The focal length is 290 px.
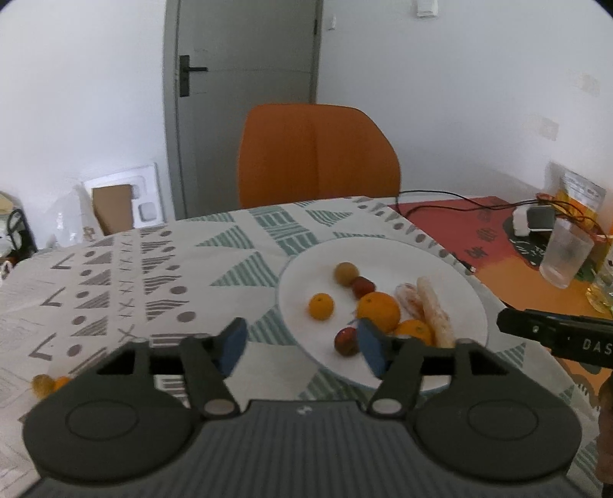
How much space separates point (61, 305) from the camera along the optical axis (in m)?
0.247

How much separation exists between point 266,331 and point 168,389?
0.105 meters

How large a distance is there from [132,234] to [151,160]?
4.039 ft

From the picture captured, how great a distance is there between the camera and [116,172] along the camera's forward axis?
50.66 inches

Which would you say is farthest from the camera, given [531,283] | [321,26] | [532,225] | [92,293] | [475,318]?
[321,26]

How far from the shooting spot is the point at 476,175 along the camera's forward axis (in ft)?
2.580

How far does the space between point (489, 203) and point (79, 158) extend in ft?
6.039

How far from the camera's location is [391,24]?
2.864 feet

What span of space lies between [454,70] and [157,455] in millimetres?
1100

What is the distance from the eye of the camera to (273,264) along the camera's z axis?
343 mm

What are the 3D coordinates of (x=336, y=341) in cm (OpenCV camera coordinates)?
(2.7, 7.0, 22.9)

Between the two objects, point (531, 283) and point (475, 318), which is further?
point (531, 283)

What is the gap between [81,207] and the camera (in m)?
1.133

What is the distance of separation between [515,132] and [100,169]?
1857mm

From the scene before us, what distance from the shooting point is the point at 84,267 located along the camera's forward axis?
1.025ft

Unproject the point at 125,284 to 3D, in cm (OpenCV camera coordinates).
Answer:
(-21.3, 3.3, 29.3)

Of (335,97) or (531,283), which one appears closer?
(531,283)

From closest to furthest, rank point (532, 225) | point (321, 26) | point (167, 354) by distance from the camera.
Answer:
point (167, 354), point (532, 225), point (321, 26)

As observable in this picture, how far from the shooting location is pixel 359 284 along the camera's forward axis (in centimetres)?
29.2

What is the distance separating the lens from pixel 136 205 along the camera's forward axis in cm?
141.4

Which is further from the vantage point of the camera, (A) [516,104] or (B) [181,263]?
(A) [516,104]

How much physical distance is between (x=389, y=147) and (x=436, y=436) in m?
0.835

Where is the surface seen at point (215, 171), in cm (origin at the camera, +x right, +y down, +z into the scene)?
(-51.6, -49.7, 154.8)
